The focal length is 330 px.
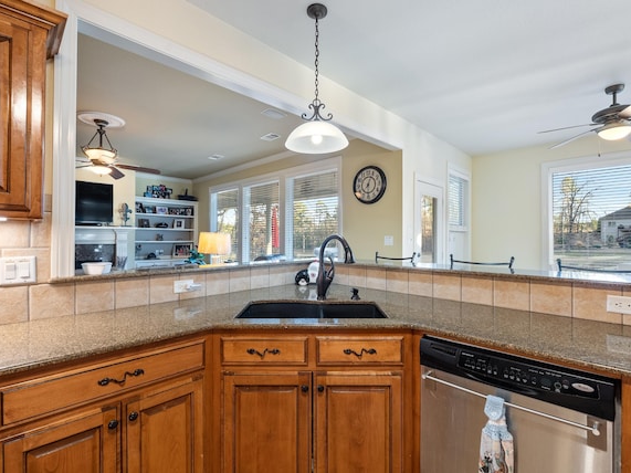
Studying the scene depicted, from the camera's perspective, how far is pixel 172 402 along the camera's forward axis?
1319mm

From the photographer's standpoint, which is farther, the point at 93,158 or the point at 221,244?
the point at 93,158

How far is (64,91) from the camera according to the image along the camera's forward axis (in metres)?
1.47

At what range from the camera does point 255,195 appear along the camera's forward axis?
585 cm

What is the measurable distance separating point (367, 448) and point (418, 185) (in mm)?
3232

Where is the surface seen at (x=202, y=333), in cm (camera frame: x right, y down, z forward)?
(-48, 41, 142)

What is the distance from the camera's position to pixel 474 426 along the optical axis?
1275 millimetres

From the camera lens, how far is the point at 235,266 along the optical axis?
2.15m

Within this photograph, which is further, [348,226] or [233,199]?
[233,199]

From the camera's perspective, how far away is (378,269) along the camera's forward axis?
229 cm

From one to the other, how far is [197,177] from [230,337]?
6.32 meters

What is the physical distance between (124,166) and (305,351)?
136 inches

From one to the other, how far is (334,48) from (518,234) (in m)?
4.16

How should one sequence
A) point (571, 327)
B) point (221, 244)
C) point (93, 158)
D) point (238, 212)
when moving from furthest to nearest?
point (238, 212)
point (93, 158)
point (221, 244)
point (571, 327)

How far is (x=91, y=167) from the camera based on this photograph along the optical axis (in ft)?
12.1

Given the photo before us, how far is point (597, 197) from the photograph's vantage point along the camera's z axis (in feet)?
14.5

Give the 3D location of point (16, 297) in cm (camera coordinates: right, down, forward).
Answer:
(-124, 25, 138)

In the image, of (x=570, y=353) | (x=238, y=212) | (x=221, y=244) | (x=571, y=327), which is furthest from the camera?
(x=238, y=212)

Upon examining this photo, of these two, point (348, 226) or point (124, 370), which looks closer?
point (124, 370)

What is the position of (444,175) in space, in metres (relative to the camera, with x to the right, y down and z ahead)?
(1.83, -0.87, 4.74)

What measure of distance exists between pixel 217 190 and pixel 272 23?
487 cm

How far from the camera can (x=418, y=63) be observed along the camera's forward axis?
8.77 feet

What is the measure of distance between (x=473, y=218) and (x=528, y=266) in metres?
1.08
